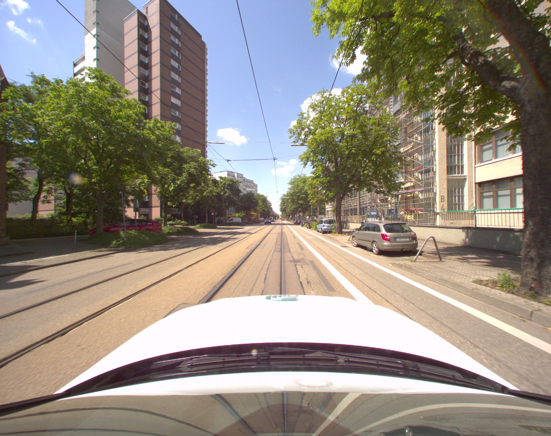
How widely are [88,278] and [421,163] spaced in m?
26.9

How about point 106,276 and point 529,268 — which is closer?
point 529,268

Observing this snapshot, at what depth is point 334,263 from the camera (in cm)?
706

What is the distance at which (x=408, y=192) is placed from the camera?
2298cm

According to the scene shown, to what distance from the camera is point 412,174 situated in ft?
77.0

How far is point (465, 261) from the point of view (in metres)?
6.71

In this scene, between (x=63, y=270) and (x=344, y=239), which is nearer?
(x=63, y=270)

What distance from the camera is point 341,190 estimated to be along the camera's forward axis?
17225mm

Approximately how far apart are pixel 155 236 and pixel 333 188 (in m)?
14.3

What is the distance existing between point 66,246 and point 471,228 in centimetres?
2121

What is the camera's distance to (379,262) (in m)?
7.59

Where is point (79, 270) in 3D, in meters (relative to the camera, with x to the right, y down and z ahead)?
(-6.34, 1.68, 6.55)

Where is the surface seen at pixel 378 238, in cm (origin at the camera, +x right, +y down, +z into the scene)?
(441, 96, 923)

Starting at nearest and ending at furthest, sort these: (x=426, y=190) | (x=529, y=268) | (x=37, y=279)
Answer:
(x=529, y=268)
(x=37, y=279)
(x=426, y=190)

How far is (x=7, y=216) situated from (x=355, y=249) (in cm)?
1906

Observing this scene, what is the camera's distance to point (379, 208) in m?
31.0

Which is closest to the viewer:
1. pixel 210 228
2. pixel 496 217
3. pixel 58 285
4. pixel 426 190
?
pixel 58 285

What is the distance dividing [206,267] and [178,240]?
38.6ft

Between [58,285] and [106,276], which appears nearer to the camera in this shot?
[58,285]

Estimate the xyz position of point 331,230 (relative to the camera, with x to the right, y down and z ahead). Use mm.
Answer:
(5457, 1443, 21769)

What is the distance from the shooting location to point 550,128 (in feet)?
12.2

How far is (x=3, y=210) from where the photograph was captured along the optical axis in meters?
11.1

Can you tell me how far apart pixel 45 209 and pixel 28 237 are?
213 feet
